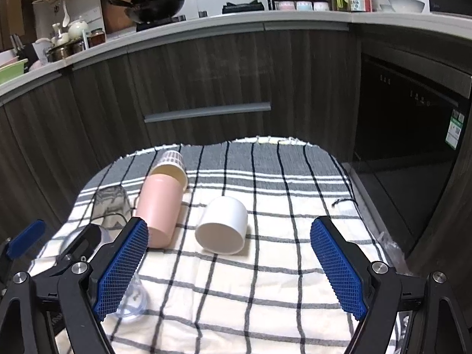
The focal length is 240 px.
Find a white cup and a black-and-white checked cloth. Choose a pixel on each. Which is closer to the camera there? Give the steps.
White cup: at (222, 226), depth ≈ 28.6 cm
Black-and-white checked cloth: at (258, 317), depth ≈ 22.3 cm
Comparison: 22.3 < 28.6
Closer: black-and-white checked cloth
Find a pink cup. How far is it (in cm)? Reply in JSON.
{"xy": [159, 204], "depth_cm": 34.1}
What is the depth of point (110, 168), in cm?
56.8
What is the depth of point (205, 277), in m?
0.284
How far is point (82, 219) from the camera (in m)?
0.401
